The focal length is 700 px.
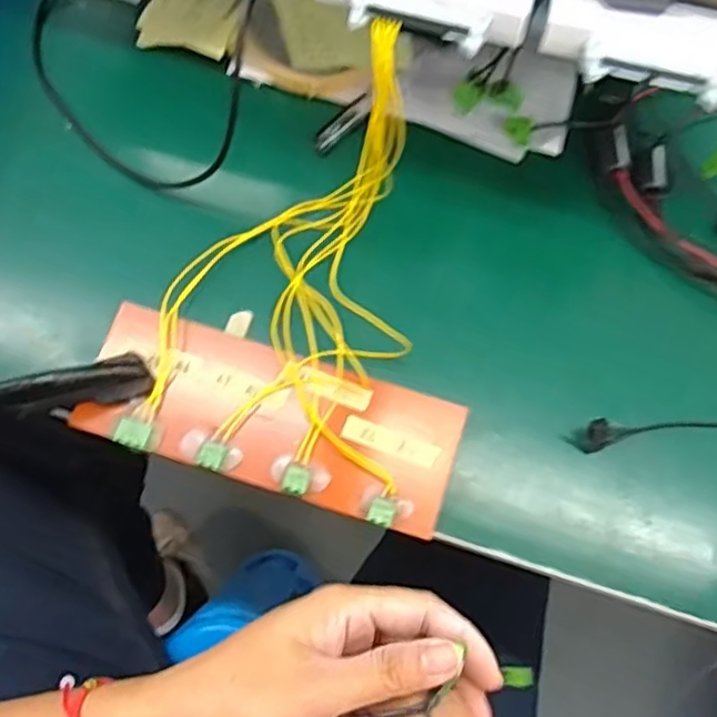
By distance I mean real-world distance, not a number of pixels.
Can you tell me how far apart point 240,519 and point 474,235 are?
78.6cm

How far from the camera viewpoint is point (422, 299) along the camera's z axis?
0.45 m

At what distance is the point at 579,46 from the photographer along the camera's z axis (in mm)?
314

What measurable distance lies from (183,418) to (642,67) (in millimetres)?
276

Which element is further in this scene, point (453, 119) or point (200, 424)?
point (453, 119)

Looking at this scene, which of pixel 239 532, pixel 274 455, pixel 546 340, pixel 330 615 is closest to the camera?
pixel 330 615

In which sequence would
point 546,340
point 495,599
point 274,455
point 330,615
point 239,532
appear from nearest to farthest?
point 330,615
point 274,455
point 546,340
point 495,599
point 239,532

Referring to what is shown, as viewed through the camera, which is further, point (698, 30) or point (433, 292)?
point (433, 292)

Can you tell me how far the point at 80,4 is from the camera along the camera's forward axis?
1.529 feet

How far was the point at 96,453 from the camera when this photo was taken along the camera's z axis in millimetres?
631

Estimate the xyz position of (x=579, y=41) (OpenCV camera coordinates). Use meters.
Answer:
(0.099, -0.140, 0.313)

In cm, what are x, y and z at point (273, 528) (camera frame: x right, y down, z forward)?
(-13.5, 27.5, 112.3)

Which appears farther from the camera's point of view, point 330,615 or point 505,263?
point 505,263

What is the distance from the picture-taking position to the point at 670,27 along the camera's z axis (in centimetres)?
31.4

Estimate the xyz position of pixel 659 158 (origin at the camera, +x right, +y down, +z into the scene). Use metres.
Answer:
(0.181, -0.119, 0.419)

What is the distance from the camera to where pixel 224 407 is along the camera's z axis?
0.37 m

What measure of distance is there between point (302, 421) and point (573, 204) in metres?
0.21

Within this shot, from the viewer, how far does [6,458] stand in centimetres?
54.7

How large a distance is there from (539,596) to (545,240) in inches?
13.46

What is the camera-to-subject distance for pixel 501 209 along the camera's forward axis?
439 mm

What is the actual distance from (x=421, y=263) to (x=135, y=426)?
201 millimetres

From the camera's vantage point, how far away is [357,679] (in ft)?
0.95

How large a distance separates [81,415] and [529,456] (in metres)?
0.24
